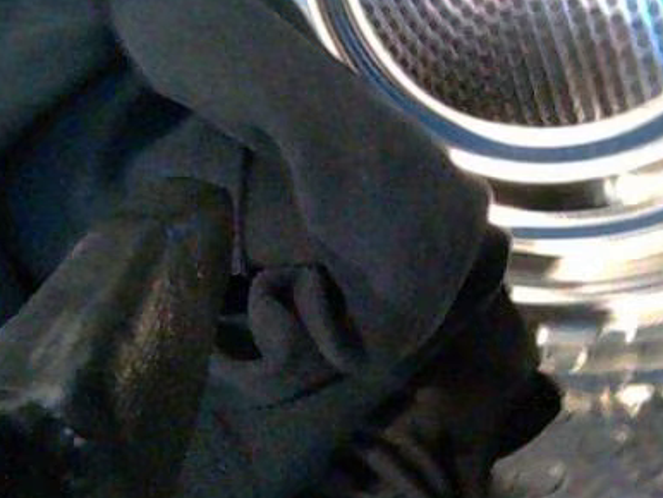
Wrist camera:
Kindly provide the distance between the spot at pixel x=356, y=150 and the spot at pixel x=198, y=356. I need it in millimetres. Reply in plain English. Straight-line distance, the spot at pixel x=356, y=150 to the spot at pixel x=198, y=356: 52 millimeters.
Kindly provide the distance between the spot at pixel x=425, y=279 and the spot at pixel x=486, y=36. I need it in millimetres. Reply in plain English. Straight-line distance, the spot at pixel x=425, y=279 to the spot at pixel x=486, y=36: 407 millimeters.
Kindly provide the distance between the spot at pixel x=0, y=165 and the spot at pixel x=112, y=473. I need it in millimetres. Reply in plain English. Straight-line distance, the spot at pixel x=0, y=165 to the spot at pixel x=112, y=473: 91 millimeters.
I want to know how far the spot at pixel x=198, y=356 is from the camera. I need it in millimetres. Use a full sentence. In this image, the depth of the spot at pixel x=198, y=356 is roughly 82 millimeters.
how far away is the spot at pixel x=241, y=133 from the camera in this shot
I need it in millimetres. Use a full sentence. The distance between the lens and the spot at pixel x=241, y=133 is 122 millimeters.
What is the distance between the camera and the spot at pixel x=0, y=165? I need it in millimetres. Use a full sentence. Along the camera's viewing axis, the spot at pixel x=0, y=165 is 134 millimeters out.
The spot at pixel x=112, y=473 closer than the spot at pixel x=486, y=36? Yes
